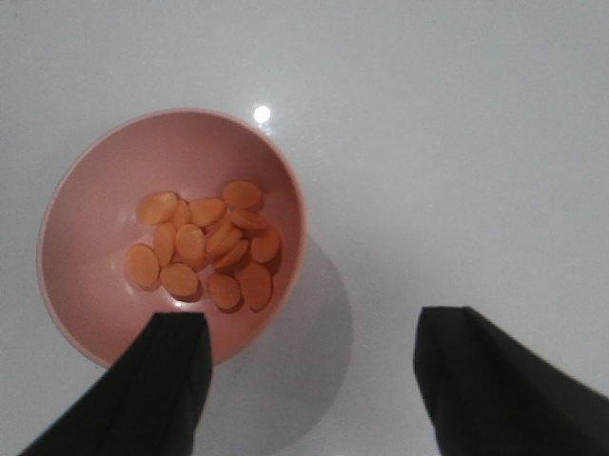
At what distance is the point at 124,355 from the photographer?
89 millimetres

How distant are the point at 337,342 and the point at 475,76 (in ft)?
0.61

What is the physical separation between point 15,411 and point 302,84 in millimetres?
260

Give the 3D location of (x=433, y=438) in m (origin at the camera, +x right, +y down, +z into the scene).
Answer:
(0.066, 0.111, 0.237)

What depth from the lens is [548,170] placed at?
27.2 cm

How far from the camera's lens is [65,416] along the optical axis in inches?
2.91

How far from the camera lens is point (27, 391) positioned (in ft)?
0.89

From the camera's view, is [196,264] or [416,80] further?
[416,80]

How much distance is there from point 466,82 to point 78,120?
0.848ft

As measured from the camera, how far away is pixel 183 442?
0.08 metres

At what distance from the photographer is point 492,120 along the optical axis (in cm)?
28.6

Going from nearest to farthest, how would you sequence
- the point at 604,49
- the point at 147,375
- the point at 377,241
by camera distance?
the point at 147,375
the point at 377,241
the point at 604,49

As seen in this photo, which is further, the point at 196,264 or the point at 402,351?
the point at 196,264

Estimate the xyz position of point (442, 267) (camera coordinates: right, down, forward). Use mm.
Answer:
(79, 28, 262)

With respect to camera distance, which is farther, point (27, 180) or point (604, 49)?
point (27, 180)

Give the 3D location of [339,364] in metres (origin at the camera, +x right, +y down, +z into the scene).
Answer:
(0.020, 0.080, 0.253)

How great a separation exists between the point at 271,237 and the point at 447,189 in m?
0.11

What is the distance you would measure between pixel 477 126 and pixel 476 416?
238 mm

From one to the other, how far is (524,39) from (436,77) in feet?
0.20

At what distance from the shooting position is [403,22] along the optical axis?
12.45 inches

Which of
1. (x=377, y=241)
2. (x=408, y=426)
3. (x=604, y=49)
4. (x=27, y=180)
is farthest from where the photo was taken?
(x=27, y=180)

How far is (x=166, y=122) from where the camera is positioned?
255 millimetres

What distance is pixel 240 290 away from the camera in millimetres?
264
